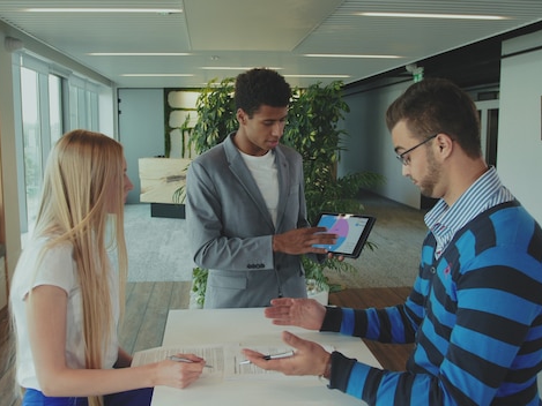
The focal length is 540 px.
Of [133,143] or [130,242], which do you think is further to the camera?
[133,143]

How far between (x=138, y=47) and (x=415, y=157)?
625 cm

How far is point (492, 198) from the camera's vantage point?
1.16 m

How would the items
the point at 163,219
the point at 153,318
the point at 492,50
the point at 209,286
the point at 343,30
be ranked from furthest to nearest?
the point at 163,219
the point at 492,50
the point at 343,30
the point at 153,318
the point at 209,286

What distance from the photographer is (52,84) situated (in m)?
8.57

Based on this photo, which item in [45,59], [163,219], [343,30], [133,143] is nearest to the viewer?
[343,30]

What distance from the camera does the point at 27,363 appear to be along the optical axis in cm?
147

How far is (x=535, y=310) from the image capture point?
3.46 ft

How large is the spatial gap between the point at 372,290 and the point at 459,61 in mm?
5072

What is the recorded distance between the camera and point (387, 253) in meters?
7.38

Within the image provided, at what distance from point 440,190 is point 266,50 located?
597cm

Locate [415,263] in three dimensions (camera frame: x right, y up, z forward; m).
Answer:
(1.78, -0.75, 6.79)

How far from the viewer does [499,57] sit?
757 cm

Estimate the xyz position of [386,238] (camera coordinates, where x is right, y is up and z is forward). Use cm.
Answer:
(177, -54, 841)

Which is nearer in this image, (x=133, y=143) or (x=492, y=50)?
(x=492, y=50)

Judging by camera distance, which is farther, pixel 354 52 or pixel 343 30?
pixel 354 52

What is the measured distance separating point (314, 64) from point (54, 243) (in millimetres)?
7602

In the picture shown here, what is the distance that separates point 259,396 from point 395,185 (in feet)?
38.8

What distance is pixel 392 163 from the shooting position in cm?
1258

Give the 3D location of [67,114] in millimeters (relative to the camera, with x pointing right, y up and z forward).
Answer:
(-3445, 1497, 9066)

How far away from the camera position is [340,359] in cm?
125

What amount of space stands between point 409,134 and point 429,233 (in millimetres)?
309

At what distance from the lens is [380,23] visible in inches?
211
